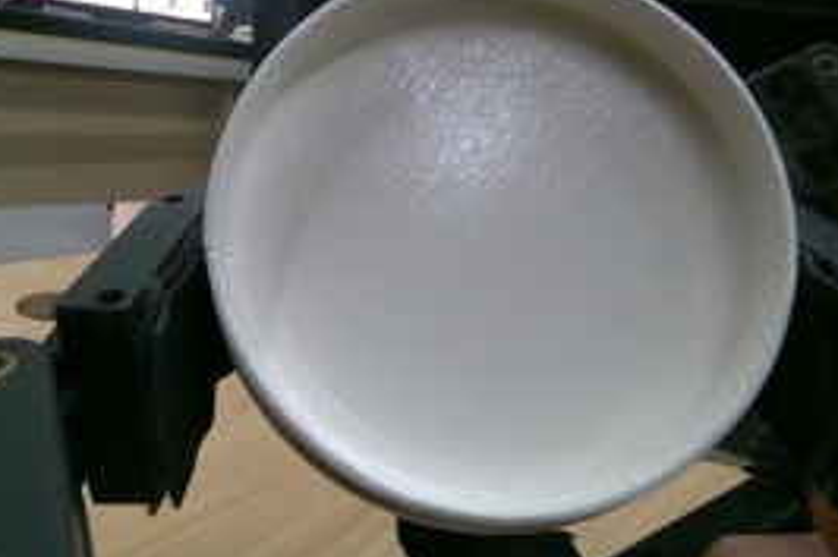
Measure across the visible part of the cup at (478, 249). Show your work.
True span ≈ 7.0 cm
Endpoints: (239, 369), (757, 110)
Apparent span = √((757 - 239)² + (369 - 110)²) = 579 px
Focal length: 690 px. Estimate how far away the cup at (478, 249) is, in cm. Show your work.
Depth = focal length · true span / apparent span = 690 · 7.0 / 579 = 8.3 cm
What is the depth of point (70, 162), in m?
1.696
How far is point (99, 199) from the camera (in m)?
1.786
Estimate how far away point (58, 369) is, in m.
0.073
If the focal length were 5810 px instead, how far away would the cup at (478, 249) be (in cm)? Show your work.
Depth = focal length · true span / apparent span = 5810 · 7.0 / 579 = 70.2 cm
